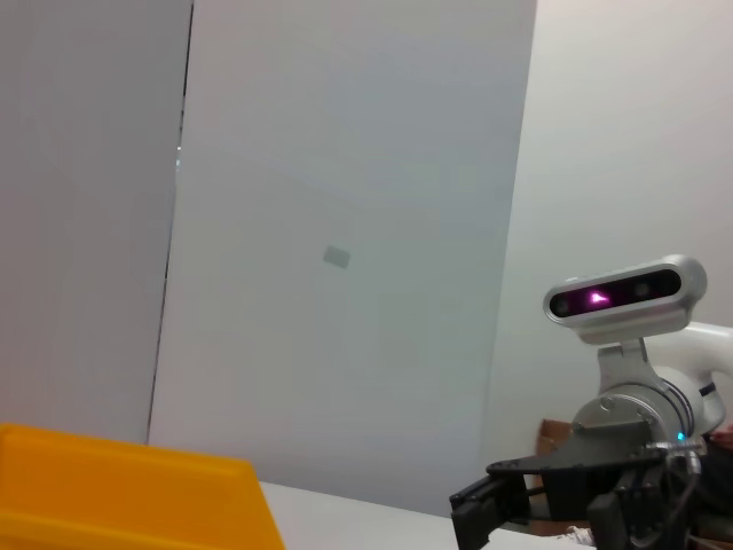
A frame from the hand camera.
The camera sees the surface at (x=351, y=399) at a depth of 845mm.
The camera sees the surface at (x=336, y=52) at a depth of 819mm.
The camera sees the surface at (x=61, y=269) at a depth of 627mm.
The camera sees the surface at (x=360, y=103) at a depth of 823mm.
The camera sees the surface at (x=466, y=453) at a depth of 849mm.
